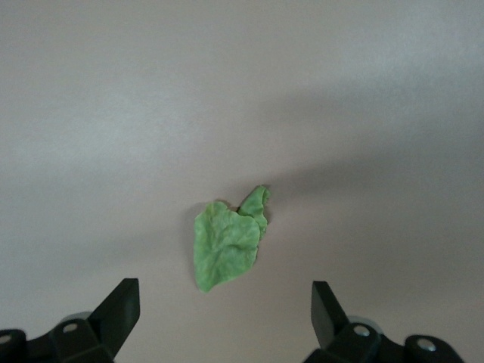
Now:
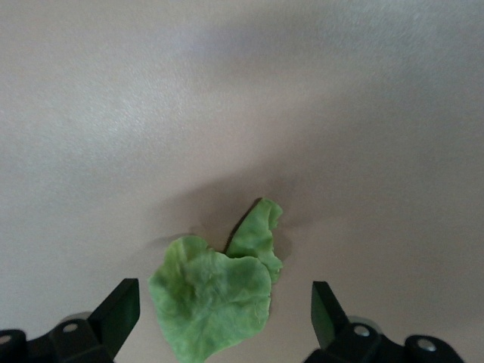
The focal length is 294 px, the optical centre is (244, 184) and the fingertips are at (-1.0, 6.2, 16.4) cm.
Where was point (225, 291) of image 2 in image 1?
[233, 235]
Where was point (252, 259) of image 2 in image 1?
[251, 219]
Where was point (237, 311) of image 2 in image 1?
[237, 252]
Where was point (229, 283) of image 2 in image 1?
[236, 231]
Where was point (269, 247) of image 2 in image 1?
[261, 213]
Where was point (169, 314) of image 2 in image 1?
[201, 242]
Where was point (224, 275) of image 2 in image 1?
[234, 225]
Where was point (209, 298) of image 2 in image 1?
[224, 238]
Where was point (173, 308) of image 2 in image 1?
[204, 239]
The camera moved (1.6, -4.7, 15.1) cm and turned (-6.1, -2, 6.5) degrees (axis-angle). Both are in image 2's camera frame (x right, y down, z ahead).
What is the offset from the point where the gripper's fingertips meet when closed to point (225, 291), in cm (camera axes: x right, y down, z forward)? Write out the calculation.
In image 1: (233, 235)
Lens distortion: small
With the camera's turn undone = (233, 235) rotated by (6.1, 2, -6.5) degrees = (247, 204)
Disparity in y = 204 - 291 = -87 px
Pixels from centre = 204 - 184 = 20 px
Depth = (focal length × move down - pixels from centre × move ahead) / disparity = (294 × (-4.7) - 20 × 15.1) / (-87) = (-1381.8 - 302) / (-87) = -1683.8 / (-87) = 19.4 cm
Right of the camera = (x - centre x) × depth / focal length = (225 - 244) × 19.4 / 294 = -1.3 cm
Down from the camera = (y - centre y) × depth / focal length = (291 - 184) × 19.4 / 294 = 7.1 cm
Offset = (right, down, depth) - fingertips = (-1.3, 7.1, 19.4) - (-1.0, 6.2, 16.4) = (-0.3, 0.9, 3.0) cm
Is that point where the fingertips would close? no
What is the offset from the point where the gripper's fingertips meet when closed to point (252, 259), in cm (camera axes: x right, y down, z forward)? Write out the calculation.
In image 1: (251, 219)
Lens distortion: small
With the camera's turn undone = (251, 219) rotated by (6.1, 2, -6.5) degrees = (263, 186)
Disparity in y = 186 - 259 = -73 px
Pixels from centre = 186 - 184 = 2 px
Depth = (focal length × move down - pixels from centre × move ahead) / disparity = (294 × (-4.7) - 2 × 15.1) / (-73) = (-1381.8 - 30.2) / (-73) = -1412 / (-73) = 19.3 cm
Right of the camera = (x - centre x) × depth / focal length = (252 - 244) × 19.3 / 294 = 0.5 cm
Down from the camera = (y - centre y) × depth / focal length = (259 - 184) × 19.3 / 294 = 4.9 cm
Offset = (right, down, depth) - fingertips = (0.5, 4.9, 19.3) - (-1.0, 6.2, 16.4) = (1.5, -1.3, 2.9) cm
Is that point where the fingertips would close? no
